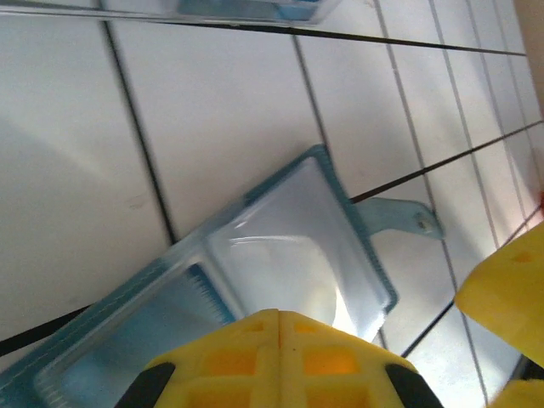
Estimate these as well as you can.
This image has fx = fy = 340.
Point (198,75) and the soft teal folding card holder at pixel (289,246) sit about 8cm from each other.
In this image, the depth of the soft teal folding card holder at pixel (289,246) is roughly 15cm.
Between point (515,222) and point (444,114), the one that lies farther from the camera is point (515,222).
Of point (105,161) and point (198,75), the one farther from the camera is point (198,75).
Of point (249,274) and point (348,101), the one nearer the lens is point (249,274).
Point (328,66) has a depth from the camera of 20cm.
